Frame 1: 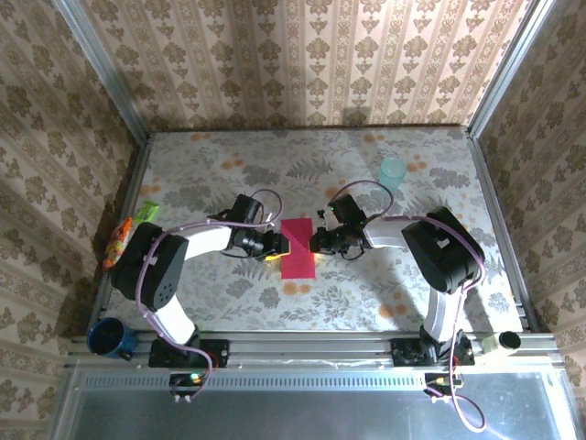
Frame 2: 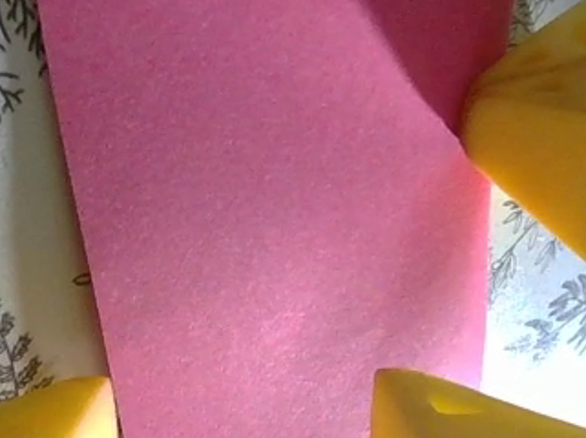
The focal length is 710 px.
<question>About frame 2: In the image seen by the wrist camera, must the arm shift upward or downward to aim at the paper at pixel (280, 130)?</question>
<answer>Up.</answer>
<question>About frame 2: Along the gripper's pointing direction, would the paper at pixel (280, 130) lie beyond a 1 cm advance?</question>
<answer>Yep.</answer>
